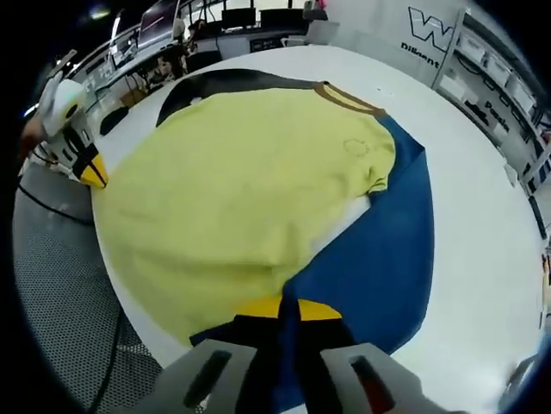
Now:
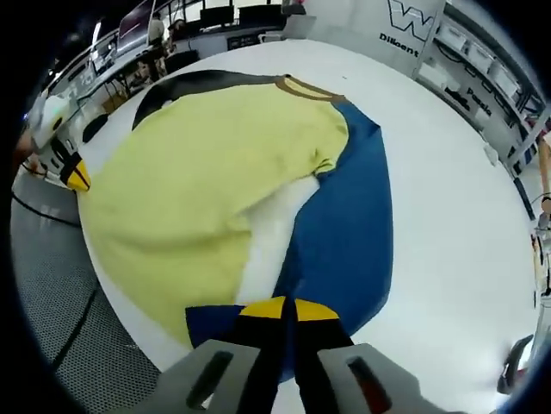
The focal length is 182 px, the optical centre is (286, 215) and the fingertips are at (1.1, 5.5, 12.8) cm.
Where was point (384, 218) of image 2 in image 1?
[426, 243]
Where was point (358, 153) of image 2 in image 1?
[407, 174]
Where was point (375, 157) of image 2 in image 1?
[422, 180]
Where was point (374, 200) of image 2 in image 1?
[418, 223]
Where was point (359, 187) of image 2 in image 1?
[409, 211]
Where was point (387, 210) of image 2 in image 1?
[430, 234]
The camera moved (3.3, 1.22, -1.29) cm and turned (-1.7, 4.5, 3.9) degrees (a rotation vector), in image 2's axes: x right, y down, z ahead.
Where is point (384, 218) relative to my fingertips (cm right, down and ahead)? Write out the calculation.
In image 1: (426, 243)
Lens distortion: too large to triangulate
Depth ≈ 15.4 cm
Right of the camera ≈ 9.3 cm
Down from the camera ≈ 0.3 cm
Offset = (right, down, depth) - fingertips = (9.3, 0.3, 15.4) - (1.1, 5.5, 12.8) = (8.2, -5.2, 2.6) cm
Between the fingers? no
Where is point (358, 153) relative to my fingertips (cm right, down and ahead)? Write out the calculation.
In image 1: (407, 174)
Lens distortion: too large to triangulate
Depth ≈ 19.3 cm
Right of the camera ≈ 8.5 cm
Down from the camera ≈ -7.3 cm
Offset = (right, down, depth) - fingertips = (8.5, -7.3, 19.3) - (1.1, 5.5, 12.8) = (7.4, -12.8, 6.5) cm
Between the fingers? no
